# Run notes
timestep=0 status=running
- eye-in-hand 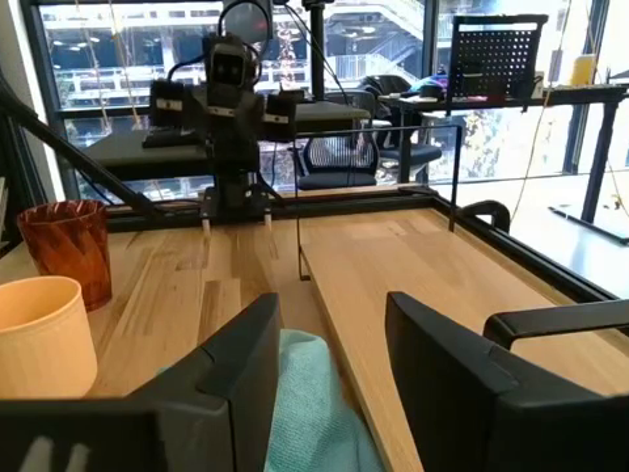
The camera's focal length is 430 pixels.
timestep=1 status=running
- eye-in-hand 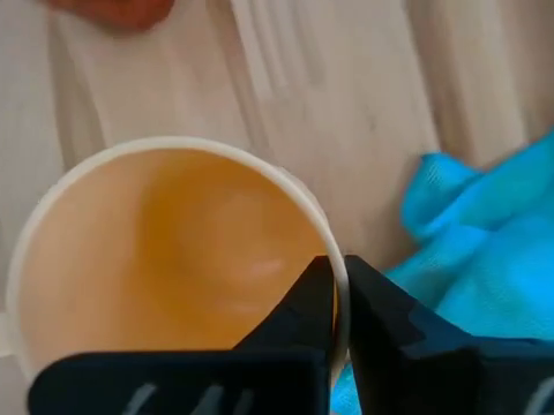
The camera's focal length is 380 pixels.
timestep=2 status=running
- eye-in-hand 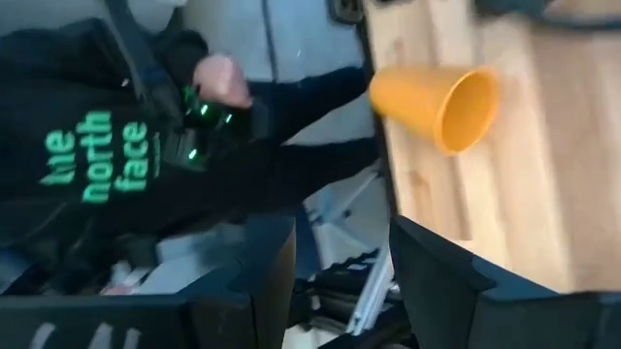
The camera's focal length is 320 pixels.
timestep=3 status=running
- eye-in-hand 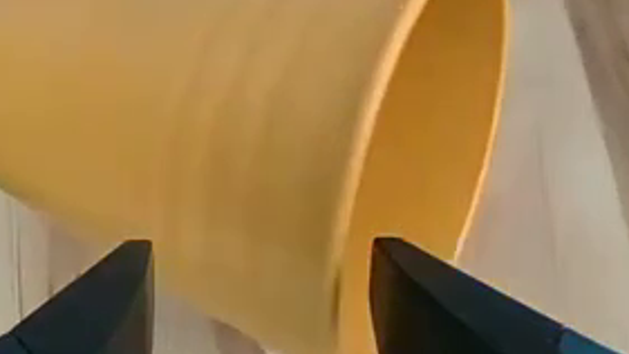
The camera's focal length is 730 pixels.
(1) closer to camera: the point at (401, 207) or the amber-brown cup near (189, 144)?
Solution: The amber-brown cup near (189, 144)
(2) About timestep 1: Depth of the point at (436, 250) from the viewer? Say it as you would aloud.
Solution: Seventeen centimetres
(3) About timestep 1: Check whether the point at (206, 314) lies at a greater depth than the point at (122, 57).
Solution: No
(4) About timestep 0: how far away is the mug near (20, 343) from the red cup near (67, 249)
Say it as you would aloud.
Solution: Eighteen centimetres
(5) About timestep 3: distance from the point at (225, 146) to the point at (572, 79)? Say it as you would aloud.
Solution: Ten centimetres
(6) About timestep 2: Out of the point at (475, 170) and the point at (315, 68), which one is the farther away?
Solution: The point at (315, 68)
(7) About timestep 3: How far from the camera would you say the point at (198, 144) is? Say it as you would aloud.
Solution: Twelve centimetres
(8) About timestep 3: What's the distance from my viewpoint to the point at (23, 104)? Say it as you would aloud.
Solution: Fourteen centimetres
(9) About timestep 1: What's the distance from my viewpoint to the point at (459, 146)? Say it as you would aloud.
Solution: Nineteen centimetres
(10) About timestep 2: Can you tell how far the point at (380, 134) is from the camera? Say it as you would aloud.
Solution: Forty-four centimetres
